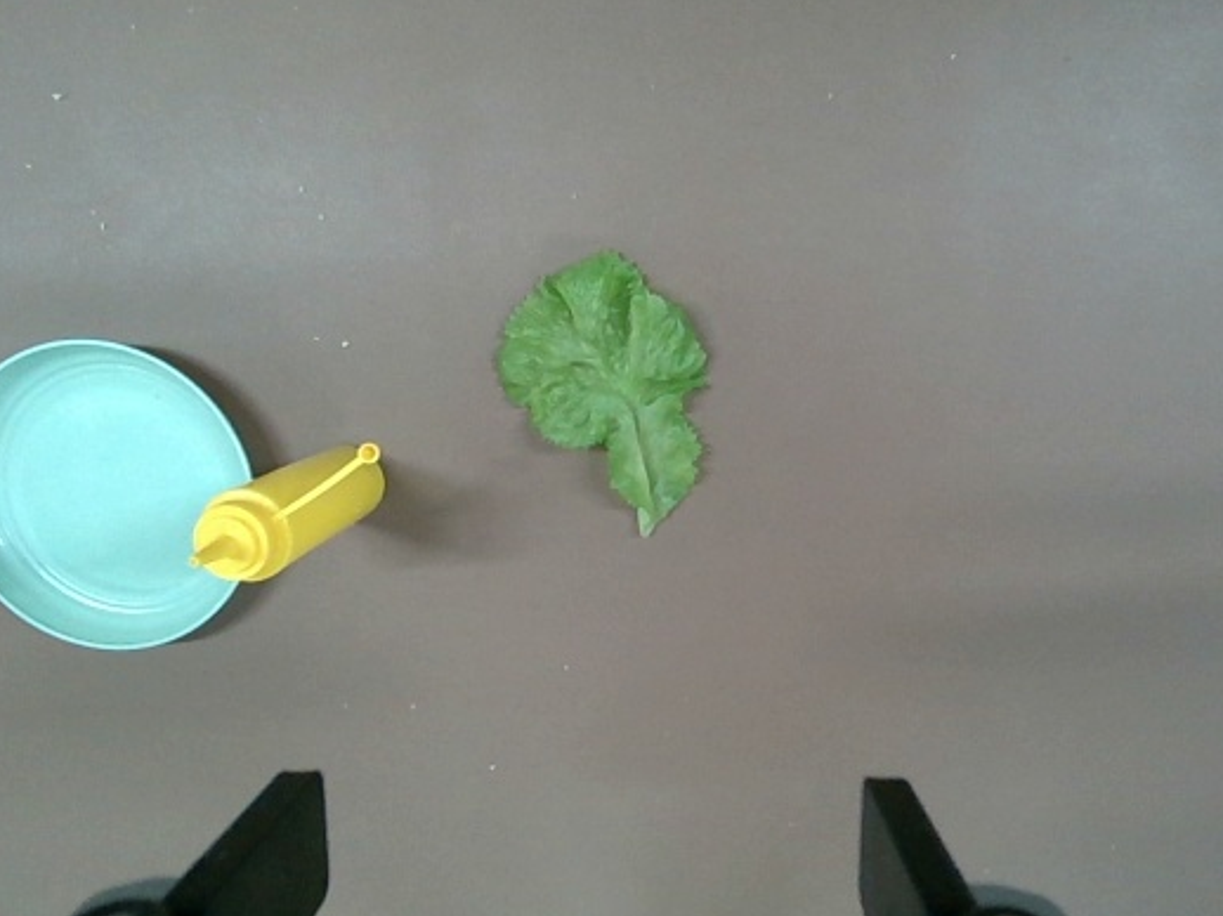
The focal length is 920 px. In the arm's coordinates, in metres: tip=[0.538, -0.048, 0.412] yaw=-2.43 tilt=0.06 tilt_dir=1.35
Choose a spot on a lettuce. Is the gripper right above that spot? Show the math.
Lettuce: at (605, 376)
Spot straight below the gripper: (671, 463)
Offset right in the image ≈ -0.038 m
Offset up in the image ≈ 0.054 m
Image right, in the arm's axes = (cos(yaw), sin(yaw)) = (cos(-2.43), sin(-2.43)) = (-0.757, -0.653)
Image up, in the arm's axes = (-sin(yaw), cos(yaw)) = (0.653, -0.757)
Move = offset right * image right + offset up * image up = -0.038 * (-0.757, -0.653) + 0.054 * (0.653, -0.757) = (0.064, -0.016) m
Target = tip + move = (0.538, -0.048) + (0.064, -0.016) = (0.602, -0.064) m
Distance to move = sqrt(0.064^2 + (-0.016)^2) = 0.066 m
Lined up (within 0.02 m)? 0.066 >= 0.02, so no
